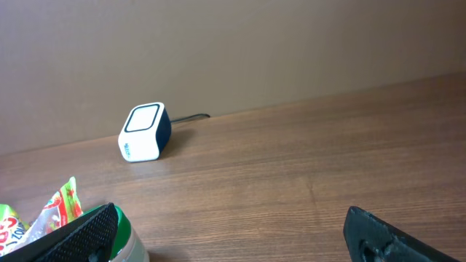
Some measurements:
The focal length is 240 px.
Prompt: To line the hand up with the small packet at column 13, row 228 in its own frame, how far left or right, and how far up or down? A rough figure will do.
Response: You'd move 30 centimeters to the left and 19 centimeters down.

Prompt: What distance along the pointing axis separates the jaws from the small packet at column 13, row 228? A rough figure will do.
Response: 17 centimeters more.

